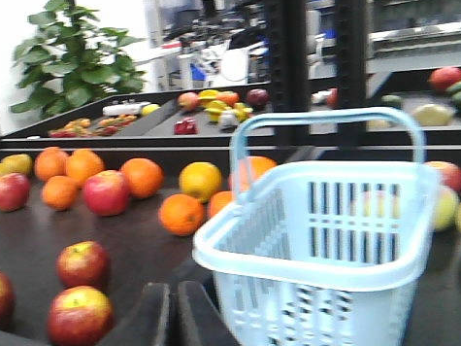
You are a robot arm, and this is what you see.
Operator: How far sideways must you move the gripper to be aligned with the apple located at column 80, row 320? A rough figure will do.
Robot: 10 cm to the left
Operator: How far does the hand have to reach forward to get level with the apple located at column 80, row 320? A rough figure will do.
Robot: 34 cm
